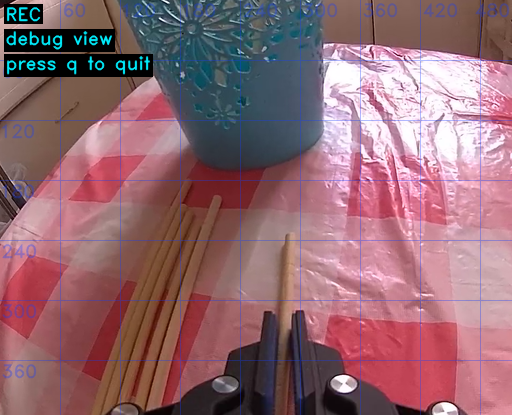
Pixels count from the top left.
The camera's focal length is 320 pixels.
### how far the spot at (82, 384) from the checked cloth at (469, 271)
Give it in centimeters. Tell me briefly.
Around 19.3cm.

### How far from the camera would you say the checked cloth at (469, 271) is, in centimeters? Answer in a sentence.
That's 12.2cm.

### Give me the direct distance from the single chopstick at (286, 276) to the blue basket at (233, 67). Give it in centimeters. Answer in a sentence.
I'd say 10.7cm.

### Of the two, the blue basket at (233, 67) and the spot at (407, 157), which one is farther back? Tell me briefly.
The spot at (407, 157), by depth.

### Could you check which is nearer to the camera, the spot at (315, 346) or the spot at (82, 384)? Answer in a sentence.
It looks like the spot at (315, 346) is nearer.

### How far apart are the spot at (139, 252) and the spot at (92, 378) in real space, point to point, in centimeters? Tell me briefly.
Just about 7.6cm.

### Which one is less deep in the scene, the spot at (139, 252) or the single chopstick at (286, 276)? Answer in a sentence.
The single chopstick at (286, 276) is nearer.

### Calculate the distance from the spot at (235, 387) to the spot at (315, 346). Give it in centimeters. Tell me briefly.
Around 3.2cm.

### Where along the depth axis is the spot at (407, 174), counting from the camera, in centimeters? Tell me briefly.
Somewhere near 17.5cm.

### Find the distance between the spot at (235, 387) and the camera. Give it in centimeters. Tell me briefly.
Approximately 7.4cm.

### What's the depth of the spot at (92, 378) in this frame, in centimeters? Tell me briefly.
About 12.5cm.

